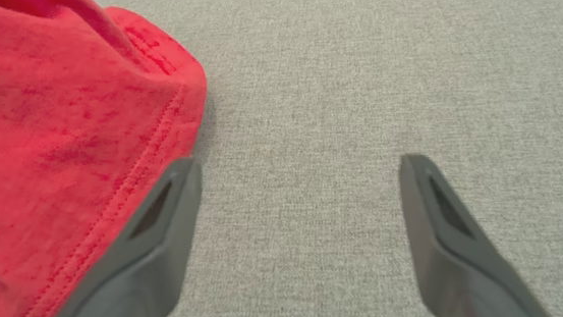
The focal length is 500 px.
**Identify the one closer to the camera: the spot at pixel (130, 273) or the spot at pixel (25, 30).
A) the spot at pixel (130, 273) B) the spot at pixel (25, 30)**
A

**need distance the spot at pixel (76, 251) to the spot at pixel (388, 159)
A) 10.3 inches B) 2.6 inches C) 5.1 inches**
C

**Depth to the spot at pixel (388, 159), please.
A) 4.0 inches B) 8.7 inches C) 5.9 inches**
B

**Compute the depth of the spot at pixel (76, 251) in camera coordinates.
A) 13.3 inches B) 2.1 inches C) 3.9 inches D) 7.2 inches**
D

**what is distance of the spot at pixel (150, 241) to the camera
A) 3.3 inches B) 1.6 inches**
A

